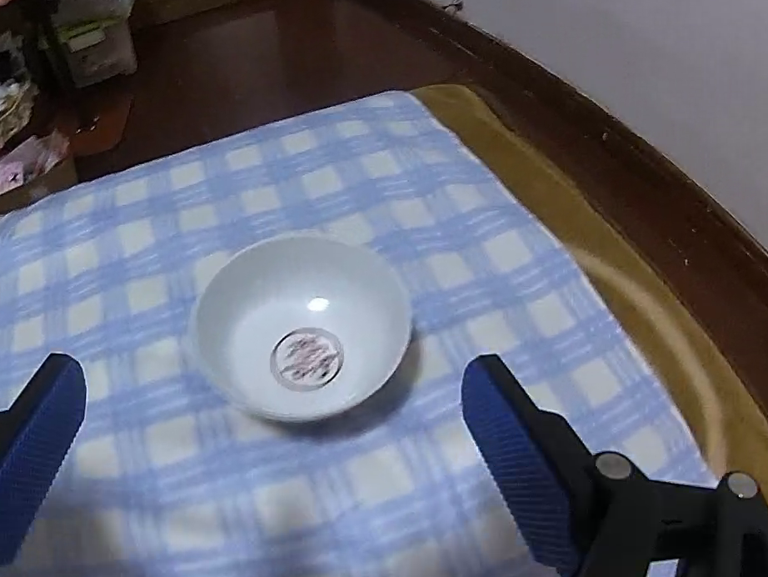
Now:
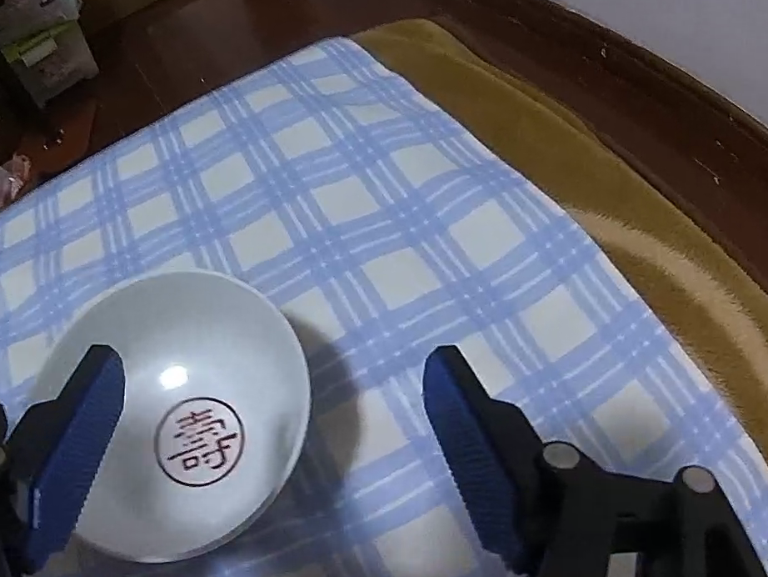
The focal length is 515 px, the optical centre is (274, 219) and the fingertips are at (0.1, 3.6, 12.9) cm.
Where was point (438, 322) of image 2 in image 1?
[473, 300]
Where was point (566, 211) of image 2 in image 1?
[561, 244]
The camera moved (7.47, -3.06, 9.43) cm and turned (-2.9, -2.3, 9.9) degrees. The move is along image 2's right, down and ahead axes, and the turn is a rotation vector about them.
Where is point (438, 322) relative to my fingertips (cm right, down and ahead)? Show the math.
Match in image 1: (473, 300)
Lens distortion: small
Corrected for the turn = (473, 300) rotated by (2.9, 2.3, -9.9) degrees = (505, 237)
Disparity in y = 237 - 322 = -85 px
Pixels from centre = 237 - 219 = 18 px
Depth = (focal length * move down - pixels from centre * move ahead) / disparity = (515 * (-3.06) - 18 * 9.43) / (-85) = (-1575.9 - 169.74) / (-85) = -1745.64 / (-85) = 20.5 cm
Right of the camera ~ 6.9 cm
Down from the camera ~ 4.3 cm
Offset = (right, down, depth) - fingertips = (6.9, 4.3, 20.5) - (0.1, 3.6, 12.9) = (6.8, 0.7, 7.6) cm
Between the fingers? no
